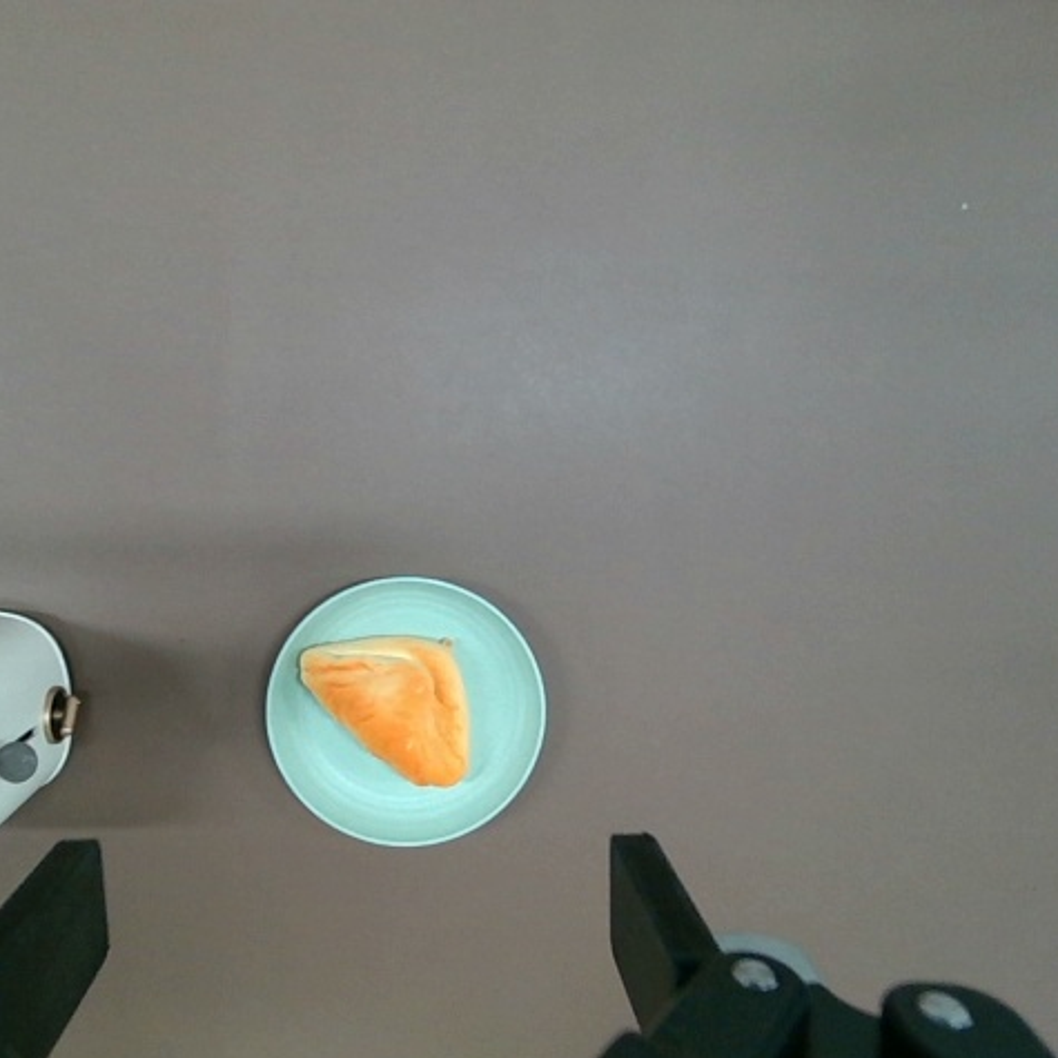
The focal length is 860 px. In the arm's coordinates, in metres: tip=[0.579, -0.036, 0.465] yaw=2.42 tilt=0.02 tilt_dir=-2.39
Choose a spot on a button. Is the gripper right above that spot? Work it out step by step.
Button: pixel (12, 760)
Where the gripper would land: (408, 537)
Offset right in the image ~ -0.230 m
Offset up in the image ~ -0.110 m
Image right, in the arm's axes = (cos(yaw), sin(yaw)) = (cos(2.42), sin(2.42)) = (-0.751, 0.661)
Image up, in the arm's axes = (-sin(yaw), cos(yaw)) = (-0.661, -0.751)
Move = offset right * image right + offset up * image up = -0.230 * (-0.751, 0.661) + (-0.110) * (-0.661, -0.751) = (0.245, -0.069) m
New position = tip + move = (0.579, -0.036) + (0.245, -0.069) = (0.824, -0.105) m
Distance to move = sqrt(0.245**2 + (-0.069)**2) = 0.255 m
Lined up (within 0.02 m)? 0.255 >= 0.02, so no
